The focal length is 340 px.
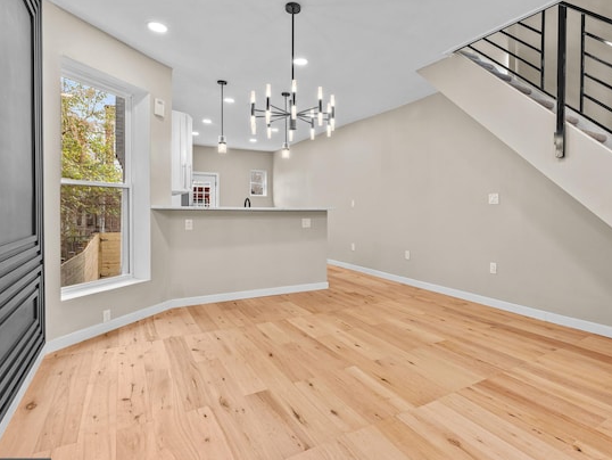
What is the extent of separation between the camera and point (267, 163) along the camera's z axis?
30.1 ft

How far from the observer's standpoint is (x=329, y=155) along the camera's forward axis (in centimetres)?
676

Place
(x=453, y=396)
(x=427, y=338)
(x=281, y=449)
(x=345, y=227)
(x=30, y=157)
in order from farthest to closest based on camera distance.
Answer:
1. (x=345, y=227)
2. (x=427, y=338)
3. (x=30, y=157)
4. (x=453, y=396)
5. (x=281, y=449)

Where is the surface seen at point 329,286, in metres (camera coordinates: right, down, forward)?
(0.34, 0.78, 4.84)

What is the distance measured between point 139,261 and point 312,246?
2.06 m

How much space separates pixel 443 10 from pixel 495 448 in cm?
291

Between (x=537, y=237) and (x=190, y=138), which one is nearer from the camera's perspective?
(x=537, y=237)

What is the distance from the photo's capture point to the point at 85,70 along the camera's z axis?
9.66 ft

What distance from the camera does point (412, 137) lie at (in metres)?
4.80

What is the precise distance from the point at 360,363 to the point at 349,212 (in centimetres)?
404

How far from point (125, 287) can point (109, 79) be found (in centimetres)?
190

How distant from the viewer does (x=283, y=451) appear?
156 cm

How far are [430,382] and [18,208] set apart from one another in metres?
2.71

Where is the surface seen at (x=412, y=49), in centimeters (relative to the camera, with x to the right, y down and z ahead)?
(105, -177, 323)

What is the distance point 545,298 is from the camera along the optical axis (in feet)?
10.9

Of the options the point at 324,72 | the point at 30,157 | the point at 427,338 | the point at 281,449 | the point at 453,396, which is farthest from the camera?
the point at 324,72

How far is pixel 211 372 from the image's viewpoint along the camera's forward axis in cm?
233

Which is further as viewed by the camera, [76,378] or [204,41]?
[204,41]

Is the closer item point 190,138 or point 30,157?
point 30,157

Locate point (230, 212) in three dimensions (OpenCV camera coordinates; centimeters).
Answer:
(-88, -22, 410)

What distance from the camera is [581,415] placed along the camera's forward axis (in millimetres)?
1765

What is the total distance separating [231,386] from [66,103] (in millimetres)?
2676

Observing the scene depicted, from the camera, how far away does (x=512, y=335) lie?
2.93 m
